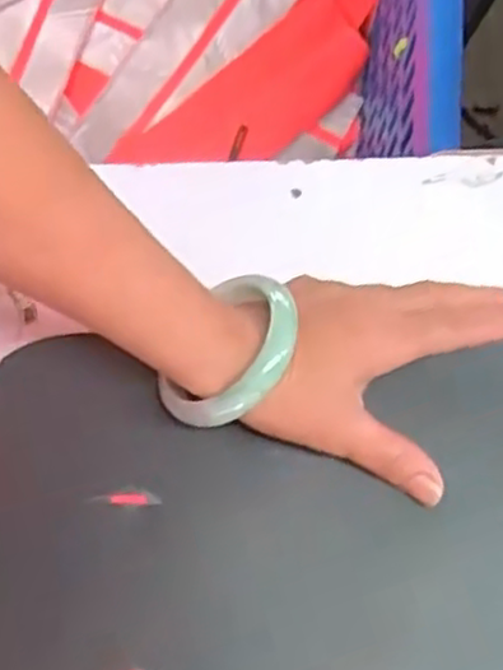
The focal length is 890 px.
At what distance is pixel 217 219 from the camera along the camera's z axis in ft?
1.77

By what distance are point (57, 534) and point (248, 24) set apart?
816 mm

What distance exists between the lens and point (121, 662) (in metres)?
0.40

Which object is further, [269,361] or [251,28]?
[251,28]

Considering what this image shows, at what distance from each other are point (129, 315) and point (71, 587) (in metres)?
0.14

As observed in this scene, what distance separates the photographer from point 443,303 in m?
0.43

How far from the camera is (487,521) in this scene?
16.44 inches

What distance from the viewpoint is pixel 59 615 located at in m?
0.40

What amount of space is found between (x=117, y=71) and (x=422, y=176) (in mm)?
659

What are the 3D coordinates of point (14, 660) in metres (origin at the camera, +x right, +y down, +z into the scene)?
(-0.106, 0.146, 0.394)

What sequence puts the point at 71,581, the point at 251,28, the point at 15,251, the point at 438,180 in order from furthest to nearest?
the point at 251,28, the point at 438,180, the point at 71,581, the point at 15,251

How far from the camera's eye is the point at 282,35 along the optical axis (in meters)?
1.15

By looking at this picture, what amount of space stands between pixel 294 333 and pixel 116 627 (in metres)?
0.16

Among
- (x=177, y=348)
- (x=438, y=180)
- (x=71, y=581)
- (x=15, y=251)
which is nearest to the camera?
(x=15, y=251)

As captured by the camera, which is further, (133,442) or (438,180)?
(438,180)

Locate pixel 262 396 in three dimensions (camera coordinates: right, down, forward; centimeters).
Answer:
(0.5, 2.6, 38.1)

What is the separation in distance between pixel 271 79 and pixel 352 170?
0.69 meters

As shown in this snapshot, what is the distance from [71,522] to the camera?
40.5 cm

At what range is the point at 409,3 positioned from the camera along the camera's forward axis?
2.998ft

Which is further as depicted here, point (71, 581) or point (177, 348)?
point (71, 581)

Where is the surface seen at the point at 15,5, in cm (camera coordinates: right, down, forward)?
(-28.7, -40.0, 107.5)

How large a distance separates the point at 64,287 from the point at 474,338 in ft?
0.62

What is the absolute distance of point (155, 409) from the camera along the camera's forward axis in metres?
0.42
